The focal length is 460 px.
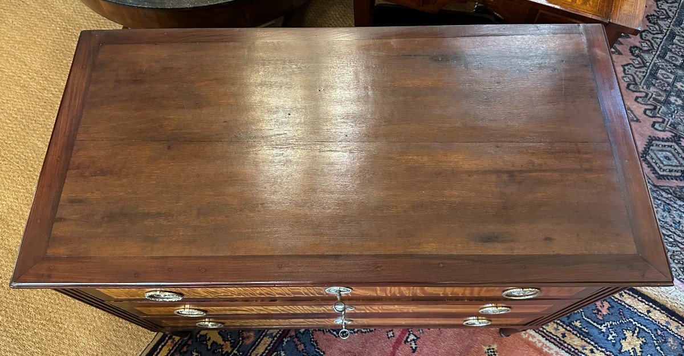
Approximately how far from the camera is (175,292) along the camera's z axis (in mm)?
759

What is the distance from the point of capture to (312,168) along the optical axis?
76cm

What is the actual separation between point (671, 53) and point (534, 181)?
105cm

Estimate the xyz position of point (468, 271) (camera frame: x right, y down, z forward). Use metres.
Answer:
(0.19, 0.14, 0.68)

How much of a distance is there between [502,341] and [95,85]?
104cm

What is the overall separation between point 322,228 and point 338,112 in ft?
0.73

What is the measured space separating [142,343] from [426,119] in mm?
859

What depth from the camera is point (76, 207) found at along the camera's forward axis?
0.74 meters

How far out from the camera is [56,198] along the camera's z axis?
75 centimetres

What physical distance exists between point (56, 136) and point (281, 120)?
0.39 m

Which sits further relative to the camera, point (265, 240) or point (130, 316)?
point (130, 316)

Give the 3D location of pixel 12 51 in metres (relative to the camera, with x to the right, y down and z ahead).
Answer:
(-1.06, -0.41, 1.48)

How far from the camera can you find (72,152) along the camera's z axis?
785 mm

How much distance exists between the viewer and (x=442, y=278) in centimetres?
68

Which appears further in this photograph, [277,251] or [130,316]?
[130,316]

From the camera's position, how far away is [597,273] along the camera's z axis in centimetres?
67

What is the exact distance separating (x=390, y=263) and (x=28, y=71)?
1.38m

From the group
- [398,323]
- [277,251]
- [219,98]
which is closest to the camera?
[277,251]

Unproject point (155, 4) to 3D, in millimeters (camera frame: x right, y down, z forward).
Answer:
(-431, -402, 1061)

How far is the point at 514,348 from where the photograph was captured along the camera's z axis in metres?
1.09

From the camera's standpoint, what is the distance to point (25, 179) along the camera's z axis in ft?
4.25

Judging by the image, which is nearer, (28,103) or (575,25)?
(575,25)

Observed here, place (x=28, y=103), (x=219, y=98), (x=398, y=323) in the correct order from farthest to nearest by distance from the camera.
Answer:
(x=28, y=103)
(x=398, y=323)
(x=219, y=98)
